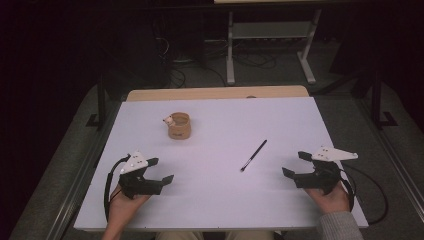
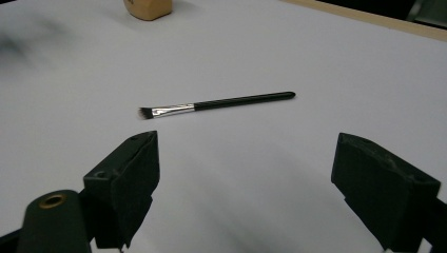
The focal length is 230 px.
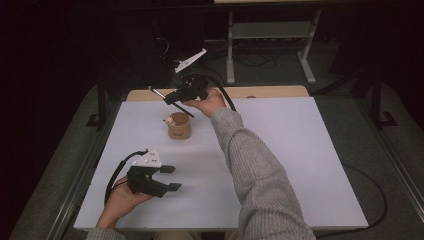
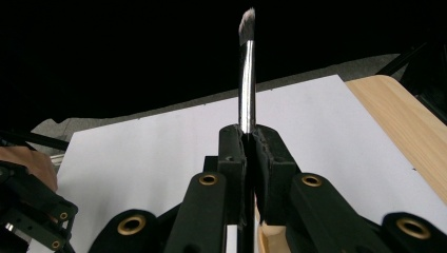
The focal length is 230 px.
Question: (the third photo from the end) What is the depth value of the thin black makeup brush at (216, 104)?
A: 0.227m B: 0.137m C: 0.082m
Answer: A: 0.227m

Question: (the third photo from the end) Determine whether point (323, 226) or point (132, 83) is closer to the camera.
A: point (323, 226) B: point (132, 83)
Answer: A: point (323, 226)

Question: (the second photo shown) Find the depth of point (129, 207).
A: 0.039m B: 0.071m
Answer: B: 0.071m

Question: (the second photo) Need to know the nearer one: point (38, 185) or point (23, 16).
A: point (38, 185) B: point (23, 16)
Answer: A: point (38, 185)

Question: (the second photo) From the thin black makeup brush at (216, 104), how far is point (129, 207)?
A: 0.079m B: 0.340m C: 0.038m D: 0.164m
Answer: D: 0.164m

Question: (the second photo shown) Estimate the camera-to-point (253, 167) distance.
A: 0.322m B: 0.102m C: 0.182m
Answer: C: 0.182m

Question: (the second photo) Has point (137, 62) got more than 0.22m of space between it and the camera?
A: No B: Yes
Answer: B: Yes

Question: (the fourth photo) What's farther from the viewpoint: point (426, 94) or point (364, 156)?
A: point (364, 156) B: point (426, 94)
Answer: B: point (426, 94)

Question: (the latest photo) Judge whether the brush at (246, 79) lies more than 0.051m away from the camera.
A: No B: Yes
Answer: B: Yes

